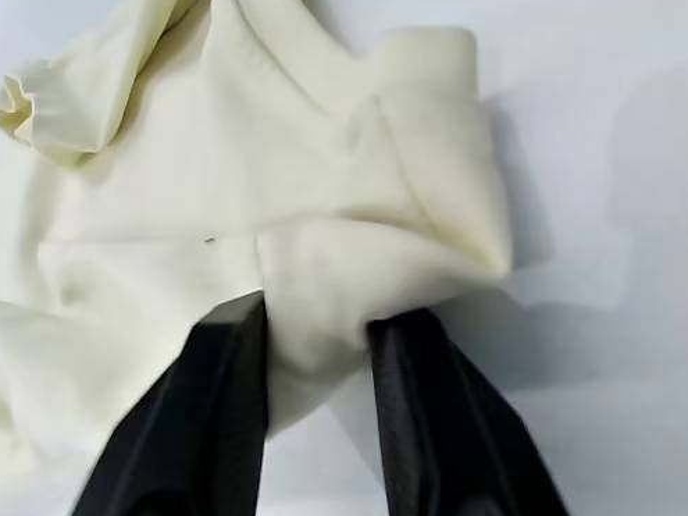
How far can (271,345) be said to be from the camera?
3.05 inches

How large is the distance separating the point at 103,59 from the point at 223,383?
0.213m

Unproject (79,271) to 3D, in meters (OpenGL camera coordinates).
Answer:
(-0.106, -0.006, -0.172)

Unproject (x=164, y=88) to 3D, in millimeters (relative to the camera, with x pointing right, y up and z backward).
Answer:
(-78, 73, -193)

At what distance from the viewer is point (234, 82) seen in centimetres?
14.8

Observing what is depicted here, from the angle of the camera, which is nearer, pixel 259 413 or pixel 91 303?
pixel 259 413

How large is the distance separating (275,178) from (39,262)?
5.73 inches

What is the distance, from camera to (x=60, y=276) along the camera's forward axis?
0.182 metres

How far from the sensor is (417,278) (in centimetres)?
6.8

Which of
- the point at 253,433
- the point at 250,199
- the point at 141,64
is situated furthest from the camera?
the point at 141,64

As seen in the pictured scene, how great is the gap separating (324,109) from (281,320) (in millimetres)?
69

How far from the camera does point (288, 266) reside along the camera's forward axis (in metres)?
0.079

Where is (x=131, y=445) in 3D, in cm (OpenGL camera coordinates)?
(-3.1, -2.8, -6.0)

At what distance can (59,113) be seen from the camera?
0.215 m

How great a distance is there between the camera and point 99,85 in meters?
0.213

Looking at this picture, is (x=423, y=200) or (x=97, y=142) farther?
(x=97, y=142)

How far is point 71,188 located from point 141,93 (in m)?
0.058

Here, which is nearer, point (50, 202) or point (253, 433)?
point (253, 433)

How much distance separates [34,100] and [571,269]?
25.7 cm

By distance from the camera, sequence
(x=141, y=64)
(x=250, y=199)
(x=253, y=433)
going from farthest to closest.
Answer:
(x=141, y=64)
(x=250, y=199)
(x=253, y=433)

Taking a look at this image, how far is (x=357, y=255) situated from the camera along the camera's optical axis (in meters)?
0.073

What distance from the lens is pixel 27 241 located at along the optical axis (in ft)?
0.726
